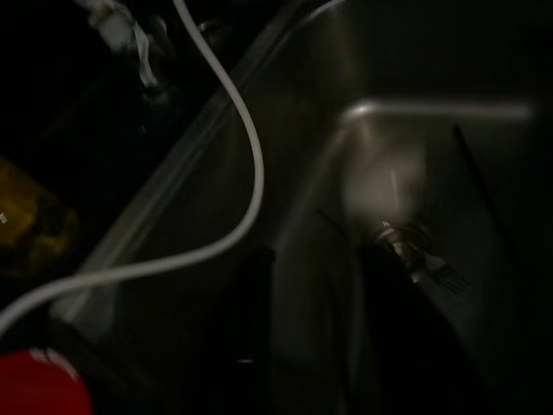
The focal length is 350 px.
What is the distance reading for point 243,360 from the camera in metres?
0.062

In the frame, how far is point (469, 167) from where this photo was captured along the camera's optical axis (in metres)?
0.465

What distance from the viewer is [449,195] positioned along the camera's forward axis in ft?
1.492

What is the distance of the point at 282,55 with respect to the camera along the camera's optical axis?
17.15 inches

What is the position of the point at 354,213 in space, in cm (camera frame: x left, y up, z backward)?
(-10.1, -1.1, -48.4)

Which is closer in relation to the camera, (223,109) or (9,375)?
(9,375)

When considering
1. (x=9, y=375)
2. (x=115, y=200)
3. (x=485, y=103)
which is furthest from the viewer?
(x=485, y=103)

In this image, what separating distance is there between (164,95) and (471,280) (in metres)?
0.395

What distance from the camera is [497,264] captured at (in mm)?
387

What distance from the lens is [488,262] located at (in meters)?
0.390

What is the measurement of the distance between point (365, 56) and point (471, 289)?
34.4cm

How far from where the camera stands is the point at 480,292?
375 millimetres

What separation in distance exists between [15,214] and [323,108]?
15.98 inches

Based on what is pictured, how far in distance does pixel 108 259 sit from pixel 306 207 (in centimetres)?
27.7

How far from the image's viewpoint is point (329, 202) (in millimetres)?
503

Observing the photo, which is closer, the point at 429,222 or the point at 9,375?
the point at 9,375

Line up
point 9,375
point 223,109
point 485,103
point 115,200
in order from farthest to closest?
1. point 485,103
2. point 223,109
3. point 115,200
4. point 9,375

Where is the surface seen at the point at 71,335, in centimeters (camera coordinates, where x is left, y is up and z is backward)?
(16.1, -10.0, -26.5)

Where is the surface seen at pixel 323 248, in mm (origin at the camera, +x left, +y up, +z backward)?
(-56, -58, -467)

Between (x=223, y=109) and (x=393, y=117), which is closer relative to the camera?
(x=223, y=109)

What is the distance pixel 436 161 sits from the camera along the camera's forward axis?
0.487 metres

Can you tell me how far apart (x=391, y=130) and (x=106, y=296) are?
44.6cm

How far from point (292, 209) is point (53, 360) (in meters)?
0.368
